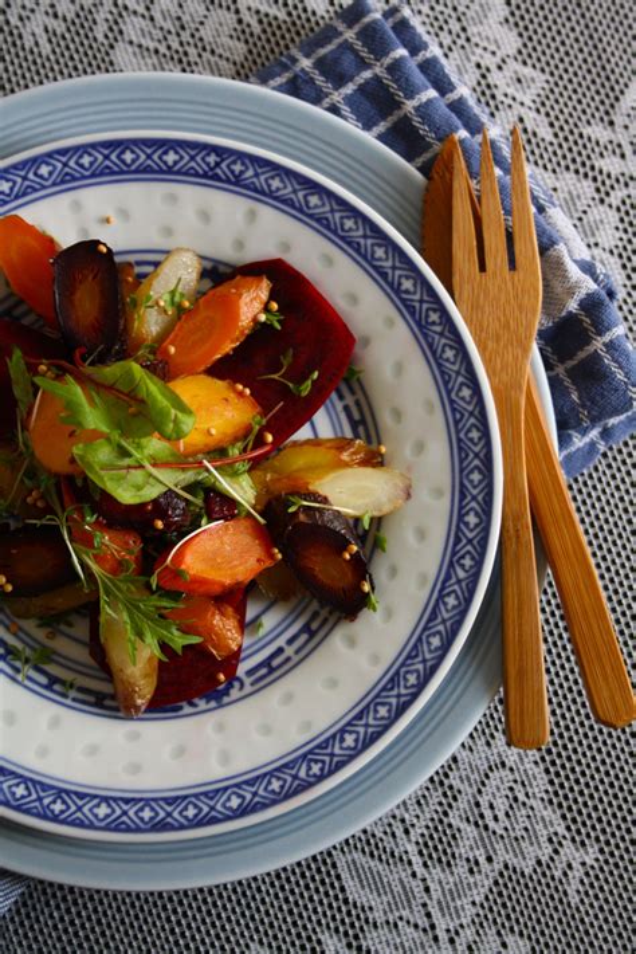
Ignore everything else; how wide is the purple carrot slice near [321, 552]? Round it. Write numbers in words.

Two centimetres.

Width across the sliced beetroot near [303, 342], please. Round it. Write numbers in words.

Five centimetres.

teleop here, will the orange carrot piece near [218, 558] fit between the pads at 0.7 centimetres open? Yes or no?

No.

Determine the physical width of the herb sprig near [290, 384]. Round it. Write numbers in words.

One centimetre.

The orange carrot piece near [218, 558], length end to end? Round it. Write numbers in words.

Three centimetres.

